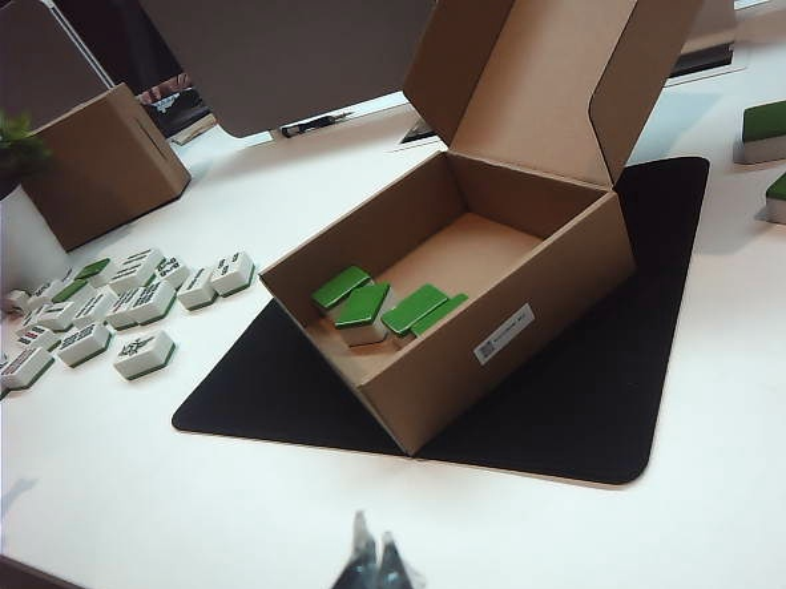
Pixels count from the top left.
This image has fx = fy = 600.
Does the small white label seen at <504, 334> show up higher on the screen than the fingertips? Yes.
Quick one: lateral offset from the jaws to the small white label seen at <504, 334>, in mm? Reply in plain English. The left-right offset of the small white label seen at <504, 334> with respect to the end effector is 45 mm to the right.
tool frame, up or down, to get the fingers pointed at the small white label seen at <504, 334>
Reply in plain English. To aim directly at the small white label seen at <504, 334>, the end effector must shift, in its own frame, down.
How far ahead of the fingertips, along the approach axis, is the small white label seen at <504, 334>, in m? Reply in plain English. In the pointing direction, the distance still to close between the jaws and the small white label seen at <504, 334> is 0.224 m.
